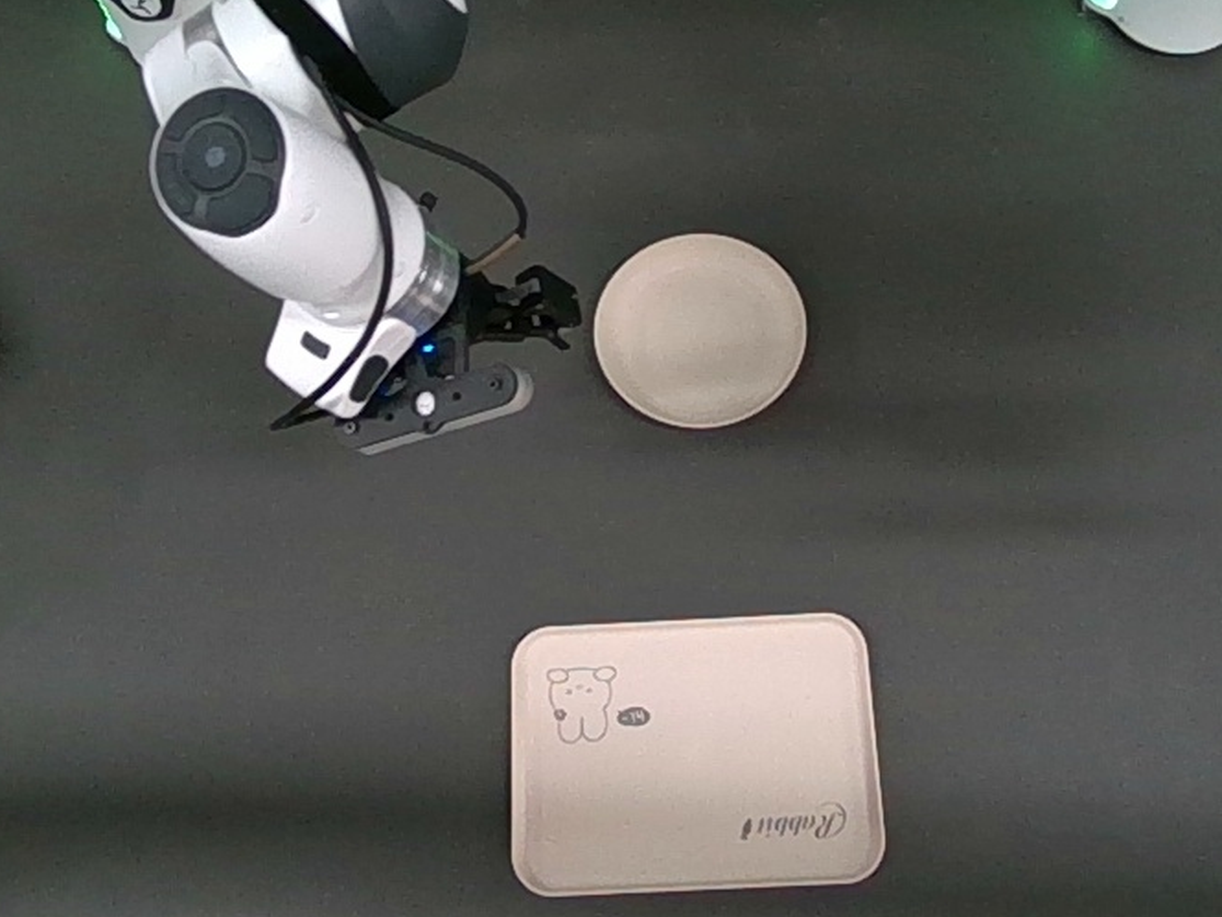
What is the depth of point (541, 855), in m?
0.98
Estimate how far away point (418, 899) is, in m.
0.98
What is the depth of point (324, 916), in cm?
97.4
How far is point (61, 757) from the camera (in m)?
1.03
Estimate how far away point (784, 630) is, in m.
1.04
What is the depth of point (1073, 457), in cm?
107.9
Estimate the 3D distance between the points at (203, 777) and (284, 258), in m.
0.62
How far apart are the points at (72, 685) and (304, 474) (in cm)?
26.6
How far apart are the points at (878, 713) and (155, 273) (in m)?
0.81
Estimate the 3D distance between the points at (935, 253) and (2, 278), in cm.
92.0
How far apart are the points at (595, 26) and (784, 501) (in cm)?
54.6
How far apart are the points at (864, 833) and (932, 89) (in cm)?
72.4
